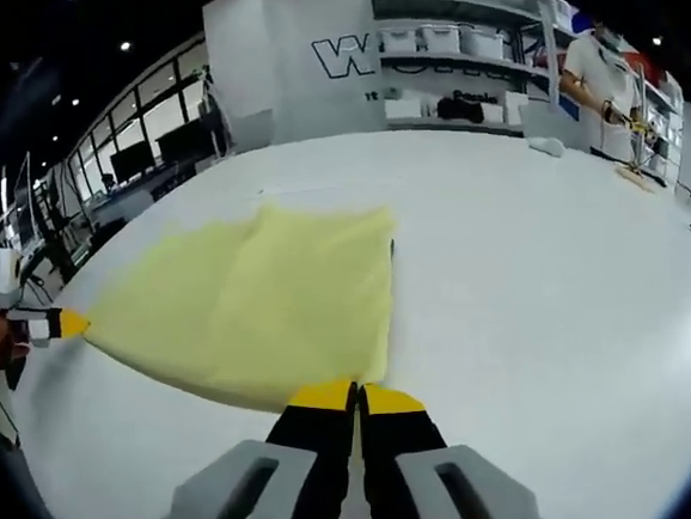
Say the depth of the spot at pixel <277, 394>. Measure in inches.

4.6

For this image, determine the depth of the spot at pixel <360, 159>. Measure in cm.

50.0

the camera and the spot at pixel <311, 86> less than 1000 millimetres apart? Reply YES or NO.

NO

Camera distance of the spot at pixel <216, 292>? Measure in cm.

19.4

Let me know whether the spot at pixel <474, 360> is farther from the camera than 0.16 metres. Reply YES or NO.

NO

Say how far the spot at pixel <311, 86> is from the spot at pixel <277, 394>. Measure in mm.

2669

